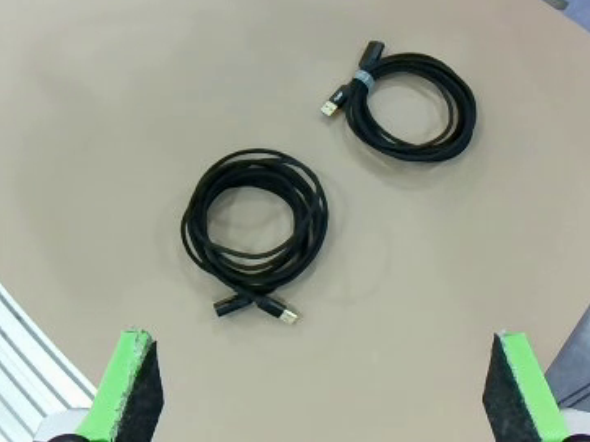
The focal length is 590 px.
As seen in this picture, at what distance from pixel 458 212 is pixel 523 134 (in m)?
0.109

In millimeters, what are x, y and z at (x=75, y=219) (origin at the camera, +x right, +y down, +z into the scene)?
(-211, 0, 542)

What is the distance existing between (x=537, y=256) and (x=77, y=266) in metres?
0.426

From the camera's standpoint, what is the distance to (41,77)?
1.946ft

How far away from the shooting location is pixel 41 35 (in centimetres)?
61.2

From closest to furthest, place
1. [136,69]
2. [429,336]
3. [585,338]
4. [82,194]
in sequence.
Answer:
[429,336], [82,194], [136,69], [585,338]

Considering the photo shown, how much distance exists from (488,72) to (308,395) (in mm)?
359

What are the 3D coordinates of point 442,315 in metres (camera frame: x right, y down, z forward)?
(0.128, 0.083, 0.498)

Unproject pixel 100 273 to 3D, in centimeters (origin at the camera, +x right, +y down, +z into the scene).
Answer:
(-18.0, 4.9, 52.6)

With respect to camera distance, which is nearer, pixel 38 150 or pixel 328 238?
pixel 328 238

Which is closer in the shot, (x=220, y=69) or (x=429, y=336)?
(x=429, y=336)

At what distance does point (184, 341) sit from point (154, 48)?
0.306 m

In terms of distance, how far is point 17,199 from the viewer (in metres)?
0.552

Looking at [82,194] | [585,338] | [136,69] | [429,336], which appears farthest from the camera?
[585,338]

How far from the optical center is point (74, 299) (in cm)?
51.9

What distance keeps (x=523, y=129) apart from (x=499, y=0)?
6.26 inches

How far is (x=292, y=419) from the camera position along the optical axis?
0.479 m

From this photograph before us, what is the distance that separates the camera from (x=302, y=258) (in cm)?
49.9

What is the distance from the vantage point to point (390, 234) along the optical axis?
1.712 ft

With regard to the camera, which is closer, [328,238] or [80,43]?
[328,238]

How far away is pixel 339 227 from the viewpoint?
1.725ft

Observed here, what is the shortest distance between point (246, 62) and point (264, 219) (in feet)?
0.549

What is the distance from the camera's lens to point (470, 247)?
1.685 ft
